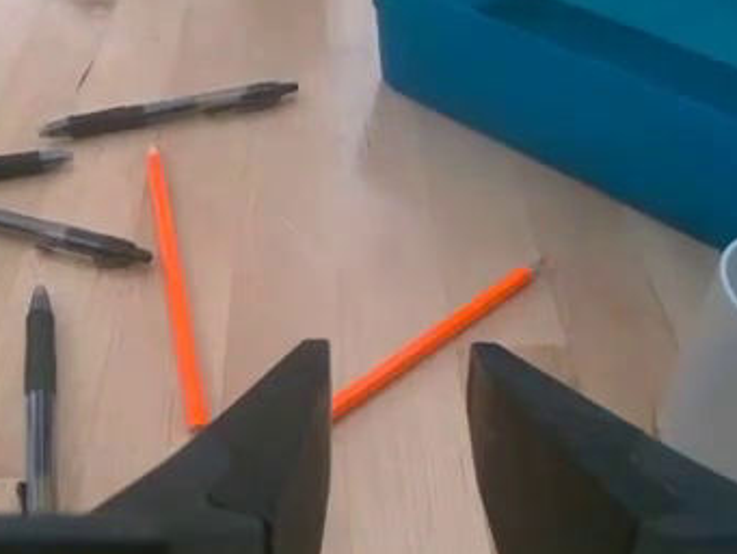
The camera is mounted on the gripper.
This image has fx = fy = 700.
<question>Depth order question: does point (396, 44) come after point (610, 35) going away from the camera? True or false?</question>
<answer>false</answer>
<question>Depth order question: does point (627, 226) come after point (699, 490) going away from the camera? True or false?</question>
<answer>true</answer>
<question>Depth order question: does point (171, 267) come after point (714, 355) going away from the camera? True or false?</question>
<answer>true</answer>
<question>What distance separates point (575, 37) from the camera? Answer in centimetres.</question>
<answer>46.6 cm</answer>
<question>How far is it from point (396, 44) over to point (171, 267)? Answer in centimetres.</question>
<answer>18.0 cm</answer>
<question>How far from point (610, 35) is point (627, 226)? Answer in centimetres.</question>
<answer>18.0 cm</answer>
